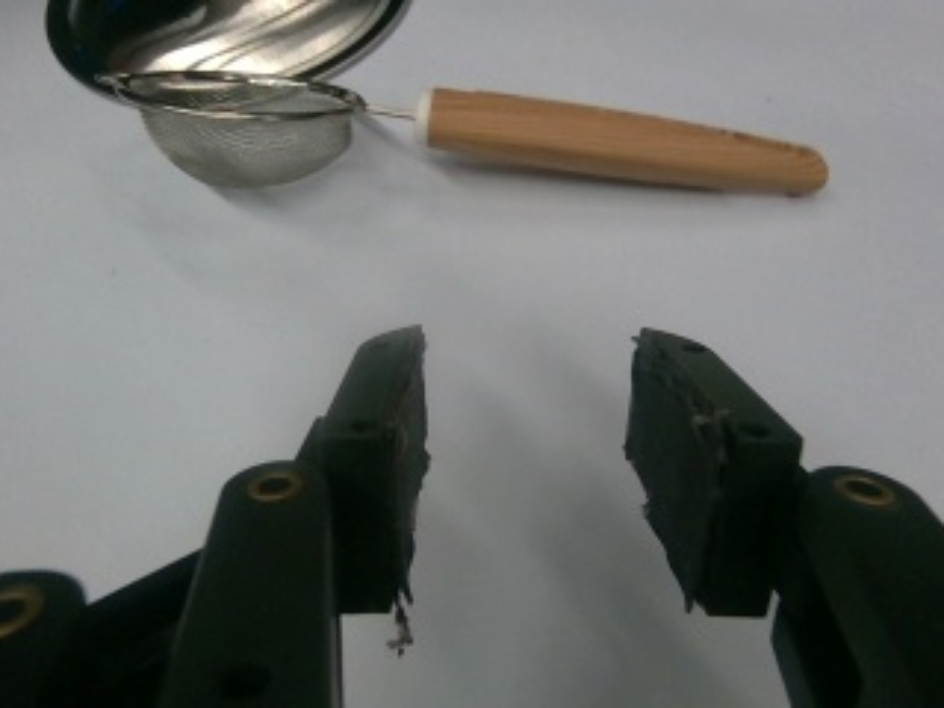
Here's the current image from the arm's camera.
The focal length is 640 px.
Input: Turned a quarter turn clockwise, would the strainer located at (252, 131) sit above the handle located at (559, 137) in the picture?
Output: yes
Input: If a tool must reach the strainer located at (252, 131) from the side not facing the handle located at (559, 137), is that right or left, from the camera's view?
Output: left
